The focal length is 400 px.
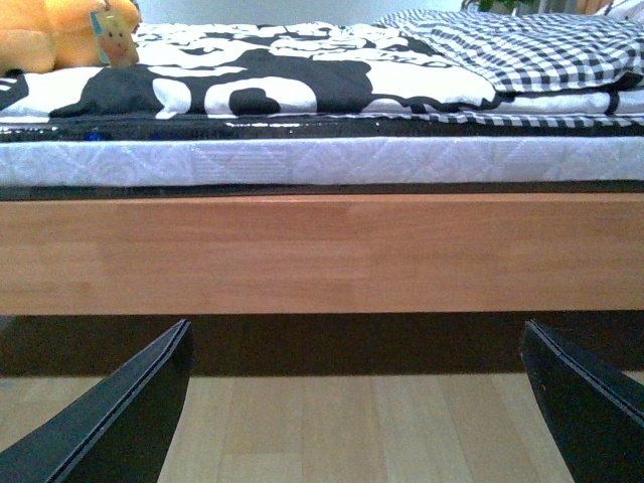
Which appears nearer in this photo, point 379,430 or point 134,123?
point 134,123

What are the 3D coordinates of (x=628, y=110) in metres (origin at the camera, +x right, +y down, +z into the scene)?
(0.382, -0.169, 0.495)

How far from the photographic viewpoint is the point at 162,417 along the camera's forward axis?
84 millimetres

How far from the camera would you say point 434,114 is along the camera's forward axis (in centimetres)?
47.2

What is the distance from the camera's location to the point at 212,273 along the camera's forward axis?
0.507 m

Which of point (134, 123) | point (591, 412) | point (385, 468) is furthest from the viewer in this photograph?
point (385, 468)

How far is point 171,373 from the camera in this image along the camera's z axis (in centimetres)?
8.6

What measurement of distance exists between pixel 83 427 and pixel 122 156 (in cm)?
45.2

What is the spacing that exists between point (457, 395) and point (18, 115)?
78.5 centimetres

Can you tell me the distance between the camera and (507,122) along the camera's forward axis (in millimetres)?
471

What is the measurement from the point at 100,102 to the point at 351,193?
1.050 ft

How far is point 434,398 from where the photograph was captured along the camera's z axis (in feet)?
2.359

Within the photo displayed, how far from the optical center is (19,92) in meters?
0.494

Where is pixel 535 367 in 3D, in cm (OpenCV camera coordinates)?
(5.0, 2.9, 9.4)

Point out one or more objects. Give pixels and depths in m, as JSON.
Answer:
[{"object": "wooden floor", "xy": [322, 422], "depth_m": 0.684}]

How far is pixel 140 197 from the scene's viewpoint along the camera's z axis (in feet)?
1.534

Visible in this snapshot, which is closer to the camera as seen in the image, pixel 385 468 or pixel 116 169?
pixel 116 169

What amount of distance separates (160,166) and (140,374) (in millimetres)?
428
